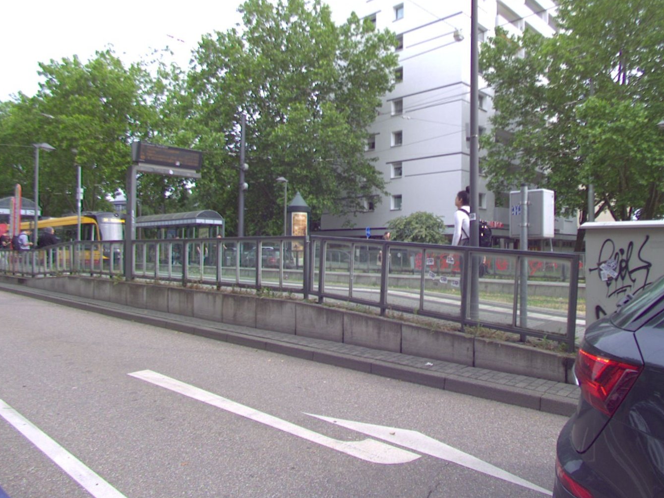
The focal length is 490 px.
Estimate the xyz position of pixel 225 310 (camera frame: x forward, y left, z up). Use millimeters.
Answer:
(8677, 1789, -1012)

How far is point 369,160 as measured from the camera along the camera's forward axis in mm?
42284

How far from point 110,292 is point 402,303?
316 inches

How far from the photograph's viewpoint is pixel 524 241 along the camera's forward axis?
497 centimetres

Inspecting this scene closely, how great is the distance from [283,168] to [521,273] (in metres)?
32.6

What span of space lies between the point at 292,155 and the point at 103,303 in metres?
24.4

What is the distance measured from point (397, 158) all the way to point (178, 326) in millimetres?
36364

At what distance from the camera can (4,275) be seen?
20.0m

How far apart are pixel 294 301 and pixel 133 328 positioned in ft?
12.0

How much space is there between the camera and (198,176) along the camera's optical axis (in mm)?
13008

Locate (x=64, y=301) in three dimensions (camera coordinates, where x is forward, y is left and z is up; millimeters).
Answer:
(13334, 6767, -1286)

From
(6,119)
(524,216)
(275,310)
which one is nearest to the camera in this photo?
(524,216)

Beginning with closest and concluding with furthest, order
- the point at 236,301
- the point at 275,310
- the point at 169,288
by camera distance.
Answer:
the point at 275,310
the point at 236,301
the point at 169,288

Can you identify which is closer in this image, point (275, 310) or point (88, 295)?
point (275, 310)

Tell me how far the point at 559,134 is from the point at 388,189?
1581cm

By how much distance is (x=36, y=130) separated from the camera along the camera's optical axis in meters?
43.8

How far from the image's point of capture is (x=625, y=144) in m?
23.5

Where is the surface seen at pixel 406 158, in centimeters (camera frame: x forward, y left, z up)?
(4240, -651, 759)

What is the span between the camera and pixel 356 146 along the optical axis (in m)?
37.3

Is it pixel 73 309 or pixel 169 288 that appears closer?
pixel 169 288

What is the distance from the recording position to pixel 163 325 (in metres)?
9.27

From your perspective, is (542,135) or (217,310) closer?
(217,310)

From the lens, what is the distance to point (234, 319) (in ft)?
27.9
